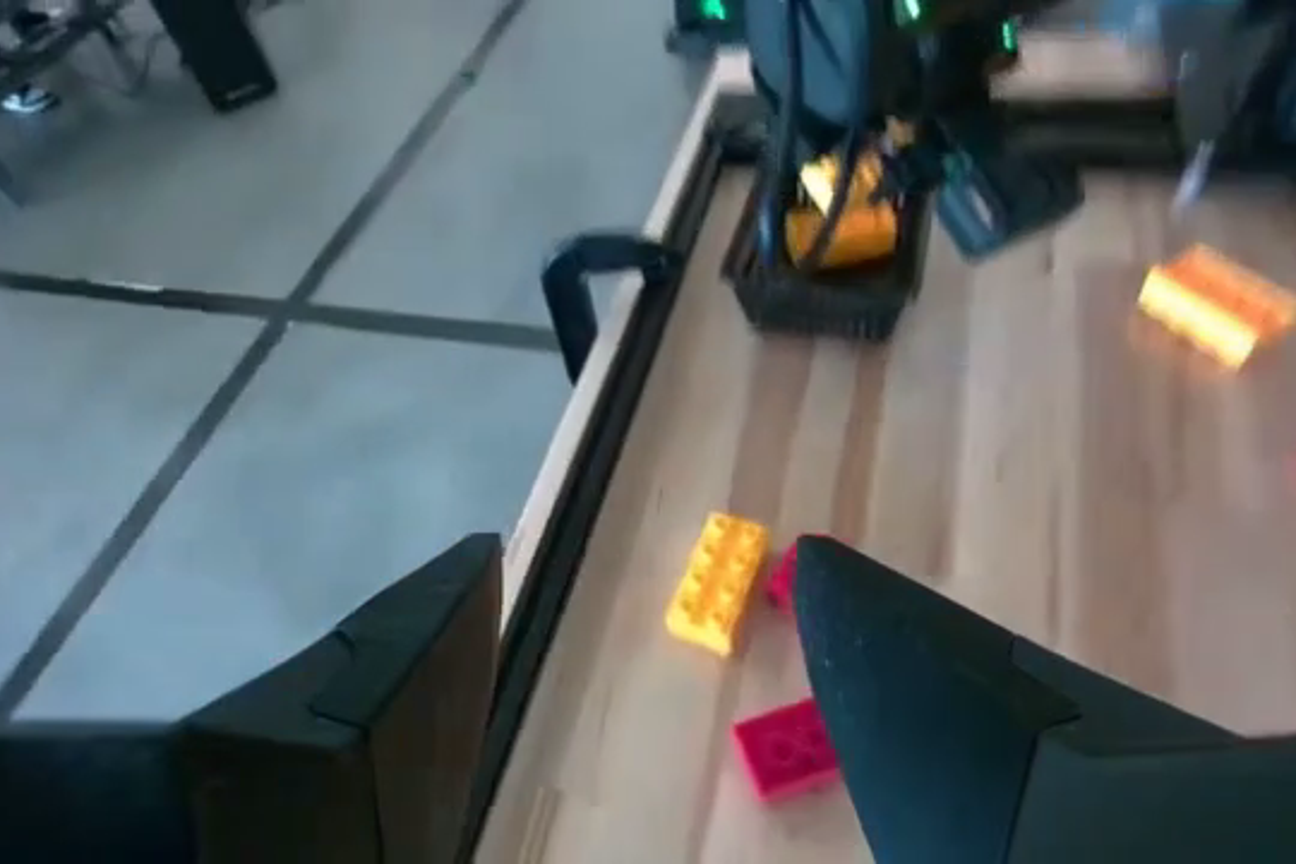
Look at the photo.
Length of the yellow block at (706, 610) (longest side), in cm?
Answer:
6.6 centimeters.
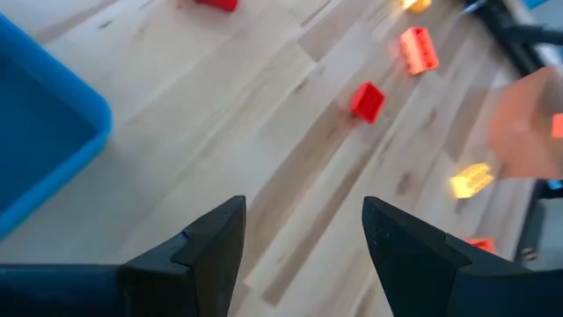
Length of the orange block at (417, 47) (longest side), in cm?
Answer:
6.5 centimeters.
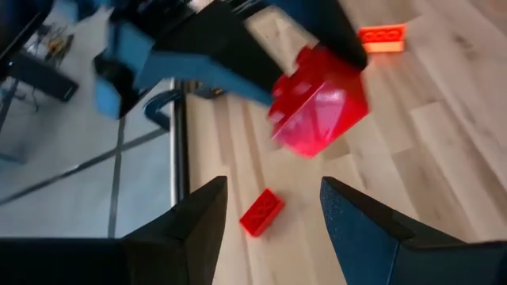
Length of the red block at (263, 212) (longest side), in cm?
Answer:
6.5 centimeters.
